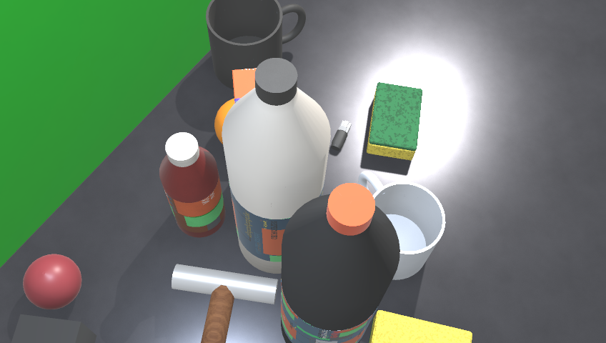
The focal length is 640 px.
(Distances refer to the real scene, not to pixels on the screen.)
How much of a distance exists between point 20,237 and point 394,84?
950mm

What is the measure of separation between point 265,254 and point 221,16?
31.6 centimetres

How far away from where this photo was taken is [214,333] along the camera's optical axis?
2.121 feet

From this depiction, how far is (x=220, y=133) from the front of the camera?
733 millimetres

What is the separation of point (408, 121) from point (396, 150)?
3.9 centimetres

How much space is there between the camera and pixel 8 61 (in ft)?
3.458

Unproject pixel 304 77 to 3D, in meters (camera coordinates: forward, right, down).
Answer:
(0.823, 0.001, -0.121)

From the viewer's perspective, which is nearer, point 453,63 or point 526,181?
point 526,181

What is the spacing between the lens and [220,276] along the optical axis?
67.3 cm

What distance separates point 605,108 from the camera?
817mm

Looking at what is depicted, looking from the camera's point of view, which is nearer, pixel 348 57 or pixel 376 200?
pixel 376 200

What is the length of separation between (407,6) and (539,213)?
0.336 metres

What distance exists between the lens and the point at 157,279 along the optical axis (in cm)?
69.6

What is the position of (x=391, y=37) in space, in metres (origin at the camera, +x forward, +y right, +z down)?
(0.857, 0.119, -0.180)

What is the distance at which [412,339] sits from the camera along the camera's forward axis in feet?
2.103

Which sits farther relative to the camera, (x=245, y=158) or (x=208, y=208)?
(x=208, y=208)

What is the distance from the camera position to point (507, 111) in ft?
2.656
